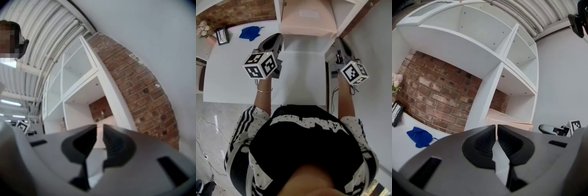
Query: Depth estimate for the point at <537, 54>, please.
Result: Roughly 33.1cm.
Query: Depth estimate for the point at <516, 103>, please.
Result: Roughly 38.3cm.
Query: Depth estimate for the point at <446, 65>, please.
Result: Roughly 35.7cm.
